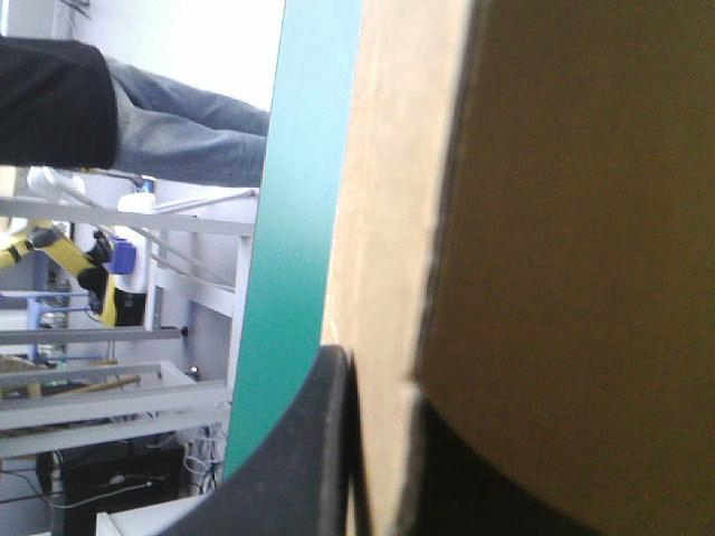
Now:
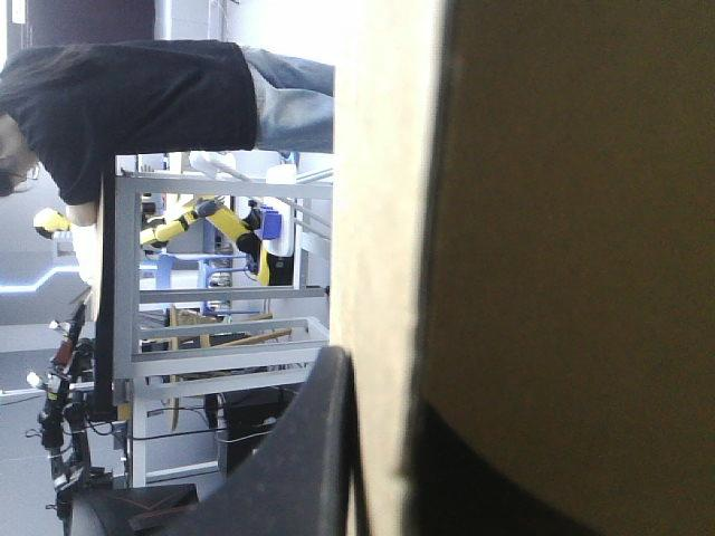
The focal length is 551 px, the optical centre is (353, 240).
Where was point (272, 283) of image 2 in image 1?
[119, 323]
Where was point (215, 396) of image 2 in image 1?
[49, 455]
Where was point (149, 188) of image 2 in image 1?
out of view
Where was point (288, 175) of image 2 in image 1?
[146, 205]
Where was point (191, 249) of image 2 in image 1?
[19, 286]
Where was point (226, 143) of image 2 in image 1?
[78, 162]
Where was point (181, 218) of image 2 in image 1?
[11, 248]
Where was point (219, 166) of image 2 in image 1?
[64, 190]
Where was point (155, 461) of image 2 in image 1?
out of view
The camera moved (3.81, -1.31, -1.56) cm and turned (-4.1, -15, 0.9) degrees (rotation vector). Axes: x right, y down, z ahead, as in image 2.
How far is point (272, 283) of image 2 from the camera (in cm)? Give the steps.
Same point in image 1: (119, 323)
Lens distortion: small
With the camera's turn undone = (119, 323) rotated by (4.1, 15, -0.9) degrees = (278, 281)
Parallax in x = 278 - 272 = 6 px, too small to triangulate
Depth by eye: about 271.6 cm
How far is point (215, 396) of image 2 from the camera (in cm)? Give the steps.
Same point in image 1: (49, 455)
Lens distortion: small
With the camera's turn undone = (49, 455) rotated by (4.1, 15, -0.9) degrees = (224, 396)
Parallax in x = 224 - 215 = 9 px, too small to triangulate
Depth by eye: about 184.0 cm
